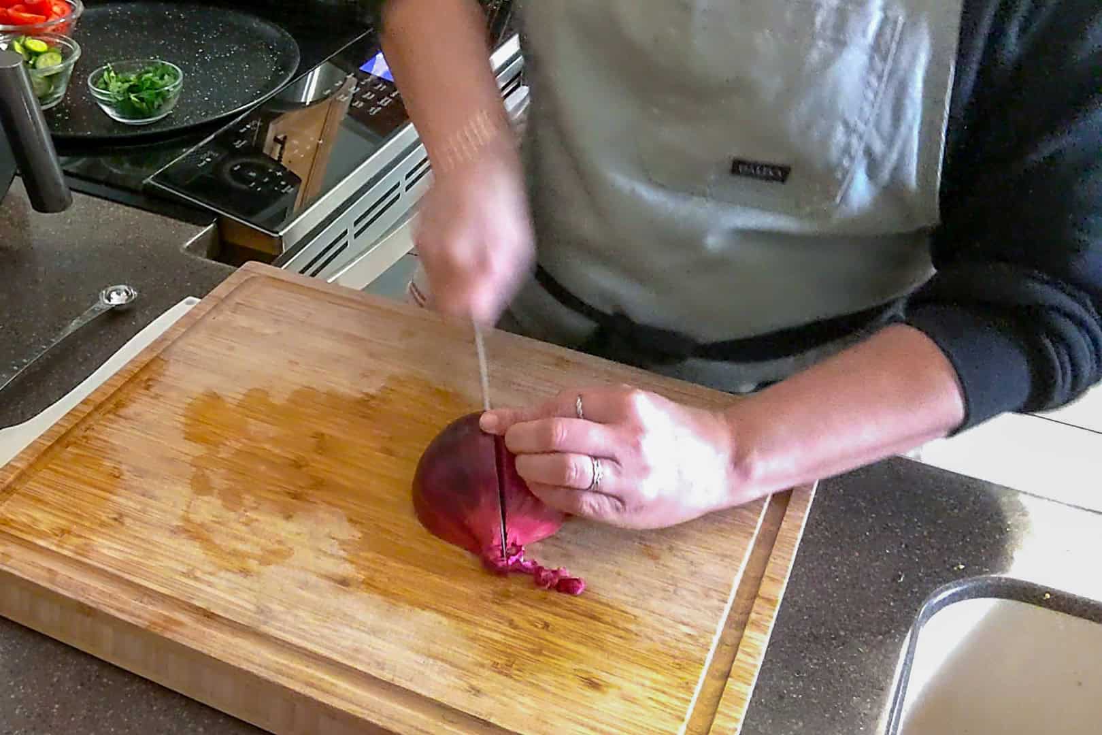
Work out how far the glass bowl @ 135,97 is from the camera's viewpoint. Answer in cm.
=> It's 149.8 cm away.
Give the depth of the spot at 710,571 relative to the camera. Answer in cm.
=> The camera is 106.1 cm from the spot at 710,571.
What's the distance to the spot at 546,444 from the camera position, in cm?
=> Maybe 105.1 cm.
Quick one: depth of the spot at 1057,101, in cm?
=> About 101.1 cm from the camera.
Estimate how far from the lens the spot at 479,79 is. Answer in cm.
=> Estimated at 120.8 cm.
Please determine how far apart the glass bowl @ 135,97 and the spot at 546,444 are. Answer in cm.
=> My estimate is 66.6 cm.
